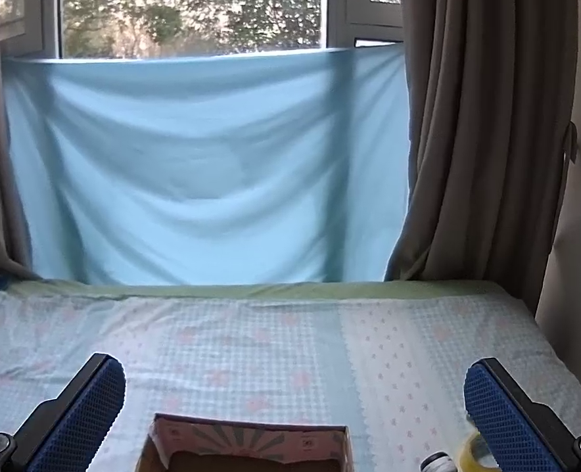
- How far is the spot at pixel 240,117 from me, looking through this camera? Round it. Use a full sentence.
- The depth at the spot at pixel 240,117 is 112 cm.
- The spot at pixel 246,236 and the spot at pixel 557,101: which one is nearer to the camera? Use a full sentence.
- Of the spot at pixel 246,236 and the spot at pixel 557,101, nearest the camera position is the spot at pixel 557,101.
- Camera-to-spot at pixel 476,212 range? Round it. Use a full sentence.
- Measured from the camera, the spot at pixel 476,212 is 105 cm away.
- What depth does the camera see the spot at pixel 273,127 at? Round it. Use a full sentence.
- The photo places the spot at pixel 273,127 at a depth of 114 cm.
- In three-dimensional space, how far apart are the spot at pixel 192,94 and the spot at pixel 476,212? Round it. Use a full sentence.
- The spot at pixel 476,212 lies at a distance from the spot at pixel 192,94 of about 87 cm.
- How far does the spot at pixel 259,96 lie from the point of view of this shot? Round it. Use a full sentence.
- In camera coordinates, the spot at pixel 259,96 has a depth of 110 cm.
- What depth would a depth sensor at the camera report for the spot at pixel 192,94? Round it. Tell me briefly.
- The spot at pixel 192,94 sits 109 cm from the camera.
